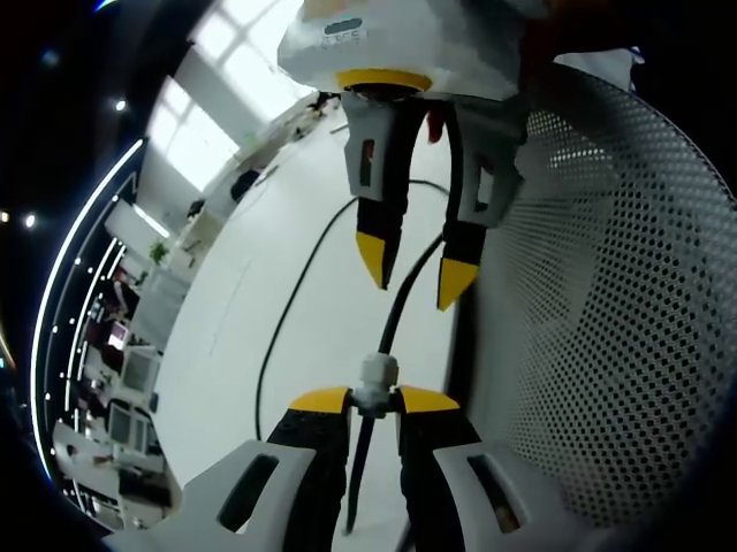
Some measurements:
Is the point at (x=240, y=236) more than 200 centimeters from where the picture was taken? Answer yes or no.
No
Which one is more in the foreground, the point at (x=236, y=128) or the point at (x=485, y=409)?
The point at (x=485, y=409)
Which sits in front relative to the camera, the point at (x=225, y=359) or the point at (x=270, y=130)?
The point at (x=225, y=359)
